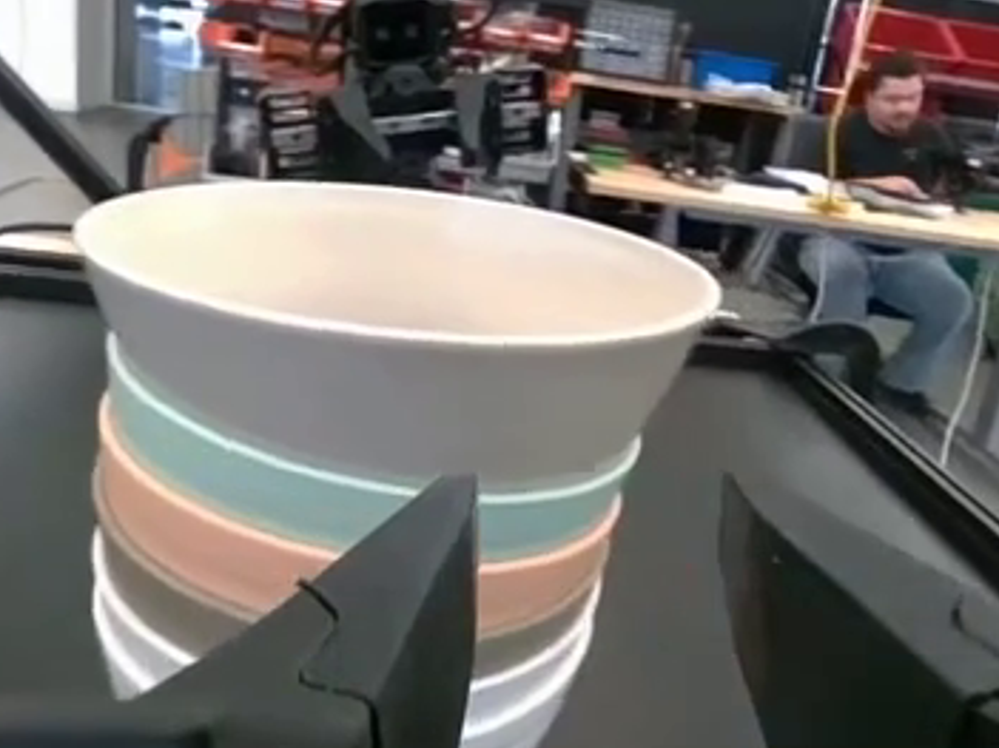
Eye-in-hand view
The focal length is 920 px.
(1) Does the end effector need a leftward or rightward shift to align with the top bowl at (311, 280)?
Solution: Left
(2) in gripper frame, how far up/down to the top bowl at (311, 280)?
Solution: Down by 34 millimeters
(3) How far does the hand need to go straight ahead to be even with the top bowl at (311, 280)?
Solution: 211 millimeters
